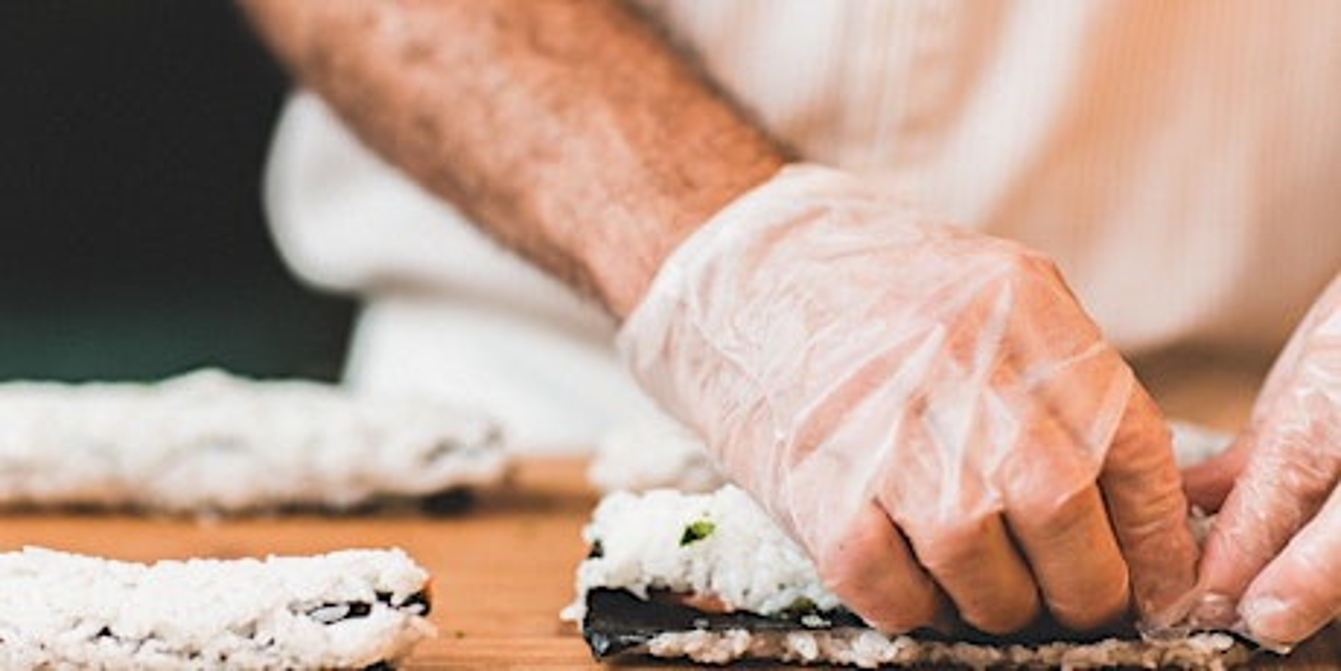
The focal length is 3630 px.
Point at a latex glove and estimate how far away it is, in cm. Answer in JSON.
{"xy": [913, 412], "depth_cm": 91.8}
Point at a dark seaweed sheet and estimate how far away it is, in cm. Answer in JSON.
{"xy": [660, 614], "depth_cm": 96.0}
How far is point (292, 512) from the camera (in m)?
1.13
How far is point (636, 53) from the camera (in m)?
1.14
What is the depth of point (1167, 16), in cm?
113.9
